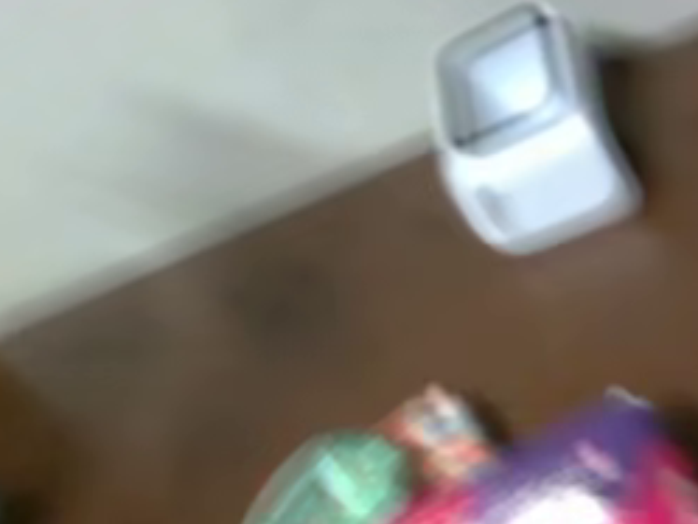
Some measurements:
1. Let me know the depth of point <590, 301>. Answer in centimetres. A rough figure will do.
Somewhere near 49 cm.
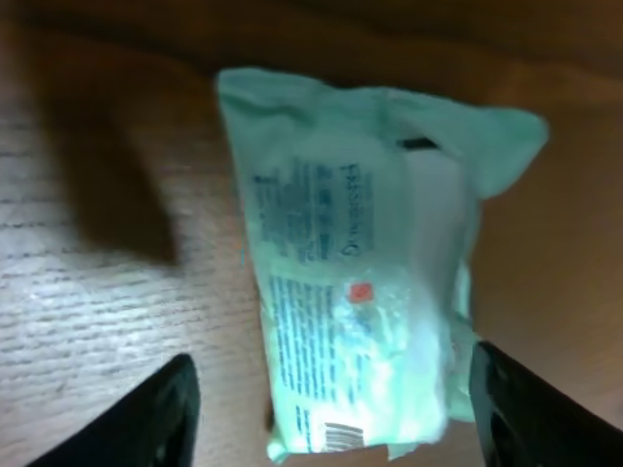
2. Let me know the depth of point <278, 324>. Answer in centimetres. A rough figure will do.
Somewhere near 11 cm.
